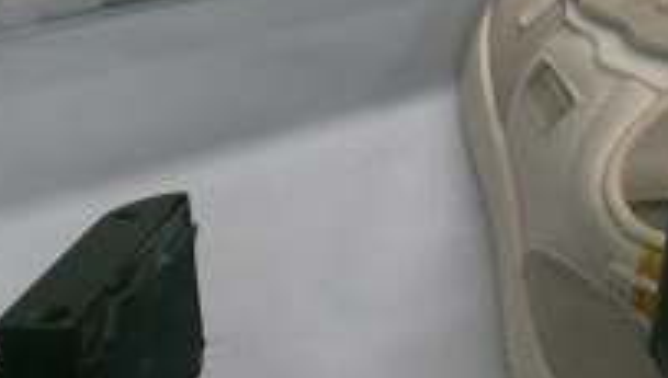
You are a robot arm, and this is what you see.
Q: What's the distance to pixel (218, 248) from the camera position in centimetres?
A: 17.0cm
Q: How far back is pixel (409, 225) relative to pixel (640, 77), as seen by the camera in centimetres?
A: 4.5cm
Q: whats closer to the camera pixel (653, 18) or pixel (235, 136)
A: pixel (653, 18)
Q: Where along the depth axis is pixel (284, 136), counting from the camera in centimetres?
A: 19.2cm
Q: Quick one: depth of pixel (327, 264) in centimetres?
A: 17.1cm
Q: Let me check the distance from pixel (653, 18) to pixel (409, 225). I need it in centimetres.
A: 7.3cm
